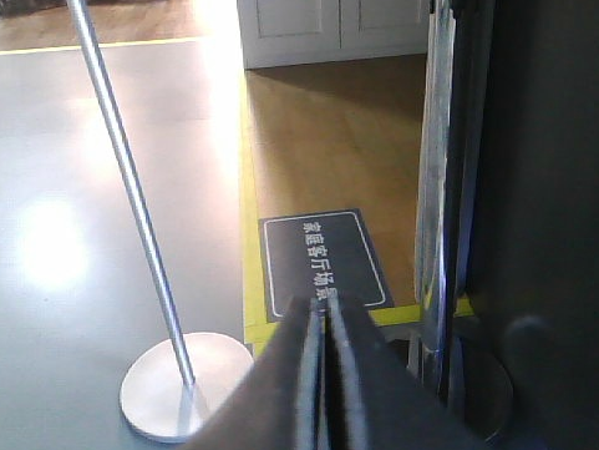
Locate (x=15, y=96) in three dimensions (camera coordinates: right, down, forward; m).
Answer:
(-1.294, -0.589, 2.835)

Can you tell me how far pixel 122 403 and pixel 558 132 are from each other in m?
0.945

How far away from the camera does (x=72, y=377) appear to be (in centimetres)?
136.8

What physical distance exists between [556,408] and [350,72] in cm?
215.8

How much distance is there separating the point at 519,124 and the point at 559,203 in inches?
5.80

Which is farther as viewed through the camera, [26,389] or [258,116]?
[258,116]

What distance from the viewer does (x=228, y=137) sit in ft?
7.769

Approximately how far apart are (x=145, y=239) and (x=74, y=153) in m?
1.345

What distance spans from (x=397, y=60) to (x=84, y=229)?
1787 mm

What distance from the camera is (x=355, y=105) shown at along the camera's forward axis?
8.375 ft

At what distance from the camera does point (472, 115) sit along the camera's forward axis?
104.7 centimetres

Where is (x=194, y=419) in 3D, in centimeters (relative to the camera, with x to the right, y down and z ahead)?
(-19.7, 36.7, 120.9)

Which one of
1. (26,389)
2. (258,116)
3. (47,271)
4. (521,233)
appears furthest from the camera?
(258,116)

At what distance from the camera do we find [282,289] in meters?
1.601

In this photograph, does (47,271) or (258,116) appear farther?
(258,116)

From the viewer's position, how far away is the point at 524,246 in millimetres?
1015

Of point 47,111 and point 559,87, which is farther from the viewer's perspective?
point 47,111

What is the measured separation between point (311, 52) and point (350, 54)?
0.655 feet

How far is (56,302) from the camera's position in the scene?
1.583 metres

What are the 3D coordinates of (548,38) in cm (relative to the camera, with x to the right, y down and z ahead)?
(35.1, -26.3, 84.3)

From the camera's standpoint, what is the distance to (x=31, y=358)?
142.6cm

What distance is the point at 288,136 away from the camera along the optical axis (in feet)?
7.712

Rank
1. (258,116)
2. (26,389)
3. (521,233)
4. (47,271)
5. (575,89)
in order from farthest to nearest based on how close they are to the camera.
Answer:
(258,116)
(47,271)
(26,389)
(521,233)
(575,89)
